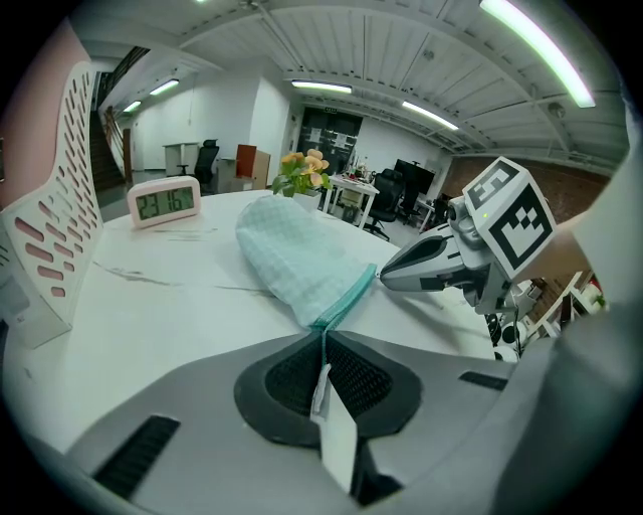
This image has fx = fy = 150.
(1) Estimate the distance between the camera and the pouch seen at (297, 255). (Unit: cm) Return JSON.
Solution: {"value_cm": 16.8}
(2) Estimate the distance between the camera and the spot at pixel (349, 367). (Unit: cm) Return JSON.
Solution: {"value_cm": 7.6}
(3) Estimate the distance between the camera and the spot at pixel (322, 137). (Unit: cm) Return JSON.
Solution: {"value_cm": 368.5}
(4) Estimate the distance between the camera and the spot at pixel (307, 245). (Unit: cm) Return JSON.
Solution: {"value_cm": 19.8}
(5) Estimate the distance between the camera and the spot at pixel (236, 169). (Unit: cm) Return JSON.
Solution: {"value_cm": 240.6}
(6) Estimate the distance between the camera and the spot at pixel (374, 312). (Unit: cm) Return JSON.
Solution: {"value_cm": 16.3}
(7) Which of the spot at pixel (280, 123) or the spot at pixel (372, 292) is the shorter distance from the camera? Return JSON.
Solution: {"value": "spot at pixel (372, 292)"}
